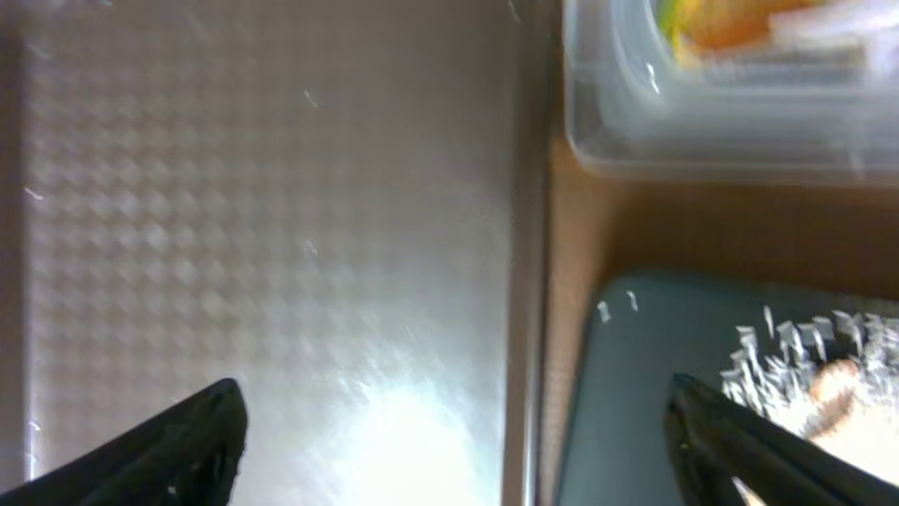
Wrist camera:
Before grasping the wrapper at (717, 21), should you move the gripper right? Yes.
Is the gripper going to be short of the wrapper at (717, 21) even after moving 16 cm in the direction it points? No.
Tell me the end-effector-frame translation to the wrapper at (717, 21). Right: 10.3 cm, up: 7.9 cm, forward: 12.2 cm.
